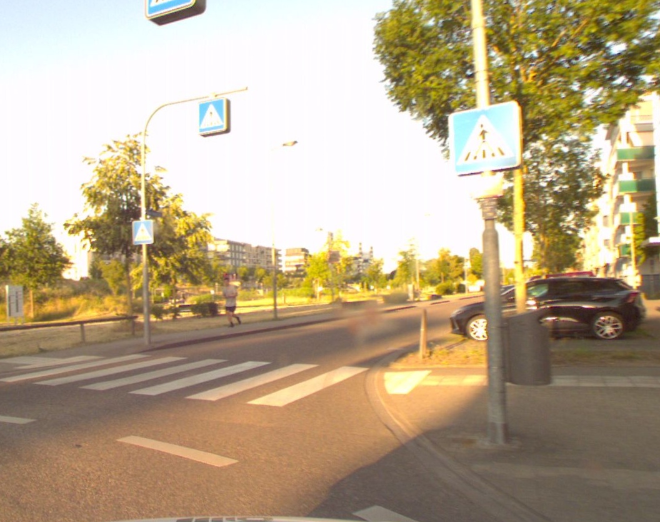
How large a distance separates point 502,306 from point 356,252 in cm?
3449

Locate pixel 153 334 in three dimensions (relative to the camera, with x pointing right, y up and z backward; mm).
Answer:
(-5421, -2178, -17454)

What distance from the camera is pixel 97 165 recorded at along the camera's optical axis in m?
19.3

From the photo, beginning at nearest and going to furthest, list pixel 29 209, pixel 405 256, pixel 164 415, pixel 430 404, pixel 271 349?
pixel 164 415 → pixel 430 404 → pixel 271 349 → pixel 29 209 → pixel 405 256

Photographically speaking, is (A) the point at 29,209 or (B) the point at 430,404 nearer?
(B) the point at 430,404

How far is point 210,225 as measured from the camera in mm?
32047

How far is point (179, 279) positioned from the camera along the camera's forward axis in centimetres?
3162

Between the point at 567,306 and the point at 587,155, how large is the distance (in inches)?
504

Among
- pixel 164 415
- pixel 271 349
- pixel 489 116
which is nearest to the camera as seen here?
pixel 489 116

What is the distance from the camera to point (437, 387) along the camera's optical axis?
9.02 metres

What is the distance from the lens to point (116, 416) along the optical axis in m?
6.94

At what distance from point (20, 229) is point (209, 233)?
1542cm

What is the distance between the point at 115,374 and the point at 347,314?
19.5m

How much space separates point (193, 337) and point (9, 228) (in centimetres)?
2706

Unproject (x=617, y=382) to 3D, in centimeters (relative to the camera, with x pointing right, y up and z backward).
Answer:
(362, -160, -879)

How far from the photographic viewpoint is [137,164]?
19839 mm

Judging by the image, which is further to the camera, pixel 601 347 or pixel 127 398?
pixel 601 347

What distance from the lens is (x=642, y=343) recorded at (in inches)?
545

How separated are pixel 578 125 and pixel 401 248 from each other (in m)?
67.0

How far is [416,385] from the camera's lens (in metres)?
9.31

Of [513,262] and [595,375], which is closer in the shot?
[595,375]

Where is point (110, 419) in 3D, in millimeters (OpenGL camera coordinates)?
(-2671, -1873, -6845)

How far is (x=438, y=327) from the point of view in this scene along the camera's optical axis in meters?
21.9
